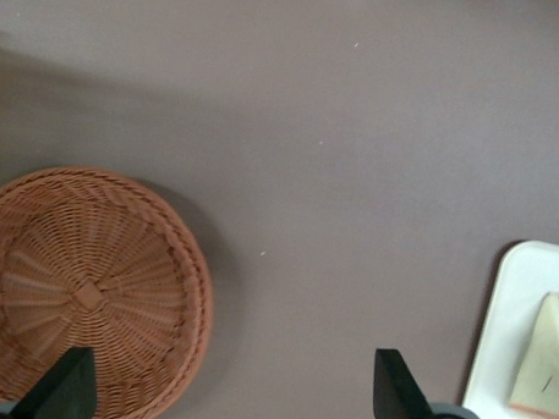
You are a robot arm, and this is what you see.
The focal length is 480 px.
delta depth the point at (124, 3) vs the point at (53, 389), in inches? 16.1 inches
I want to know how far the point at (404, 341) is from the camera. Give it in inches. 21.6 inches
From this vantage point, how far off is the point at (130, 34), in inches? 21.0 inches
Check whether the distance from the camera to the point at (460, 345) exceeds 10 inches. yes
